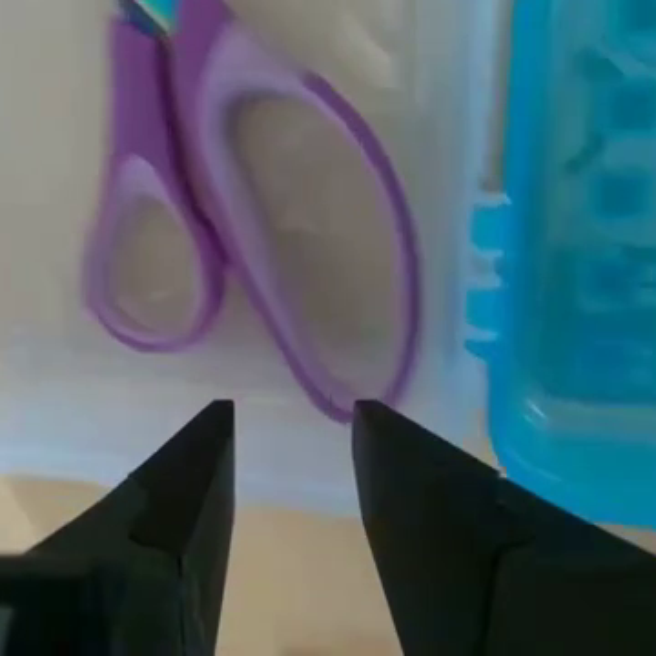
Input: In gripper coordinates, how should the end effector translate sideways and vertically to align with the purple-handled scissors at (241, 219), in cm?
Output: Left by 1.1 cm, up by 3.1 cm.
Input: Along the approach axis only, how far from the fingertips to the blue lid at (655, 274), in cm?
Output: 2.2 cm.
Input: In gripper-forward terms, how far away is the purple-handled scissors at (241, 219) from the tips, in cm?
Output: 4.0 cm.
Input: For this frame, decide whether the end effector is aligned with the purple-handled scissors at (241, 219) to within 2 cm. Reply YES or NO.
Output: NO.
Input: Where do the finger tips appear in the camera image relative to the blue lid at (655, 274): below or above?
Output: Below.
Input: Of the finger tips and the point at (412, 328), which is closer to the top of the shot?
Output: The point at (412, 328).
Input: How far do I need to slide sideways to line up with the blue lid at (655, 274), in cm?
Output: Right by 7.5 cm.
